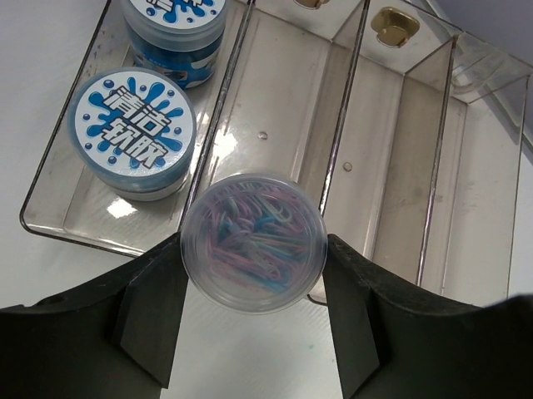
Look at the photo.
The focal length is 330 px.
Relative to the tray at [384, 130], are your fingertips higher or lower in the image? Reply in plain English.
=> The fingertips are lower in the image.
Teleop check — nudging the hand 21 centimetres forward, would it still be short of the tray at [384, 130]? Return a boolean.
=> false
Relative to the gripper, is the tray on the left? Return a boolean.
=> false
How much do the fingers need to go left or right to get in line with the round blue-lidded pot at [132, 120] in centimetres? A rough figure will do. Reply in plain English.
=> Roughly 6 centimetres to the left for the round blue-lidded pot at [132, 120].
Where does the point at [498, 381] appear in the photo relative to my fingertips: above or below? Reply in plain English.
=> The point at [498, 381] appears below the fingertips in the photo.
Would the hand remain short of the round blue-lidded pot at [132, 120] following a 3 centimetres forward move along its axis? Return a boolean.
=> true
